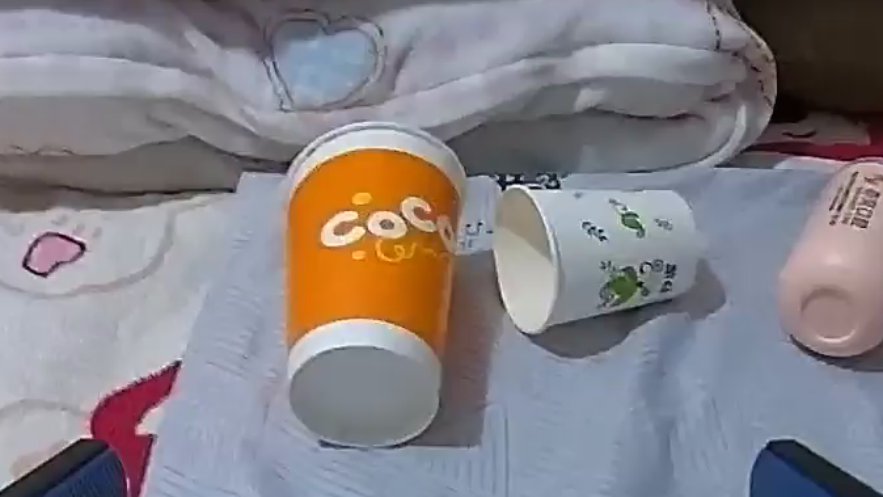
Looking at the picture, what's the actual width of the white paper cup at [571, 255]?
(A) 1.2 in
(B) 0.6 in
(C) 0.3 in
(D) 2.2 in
D
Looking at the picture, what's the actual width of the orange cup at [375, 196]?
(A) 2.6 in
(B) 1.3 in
A
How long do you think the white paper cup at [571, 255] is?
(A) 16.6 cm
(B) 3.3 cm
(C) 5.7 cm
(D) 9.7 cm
D
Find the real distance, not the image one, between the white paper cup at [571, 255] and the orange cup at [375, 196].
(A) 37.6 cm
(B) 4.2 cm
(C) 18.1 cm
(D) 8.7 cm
D
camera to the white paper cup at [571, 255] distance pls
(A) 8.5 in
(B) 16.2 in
B
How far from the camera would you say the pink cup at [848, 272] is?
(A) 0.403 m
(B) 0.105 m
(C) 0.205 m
A
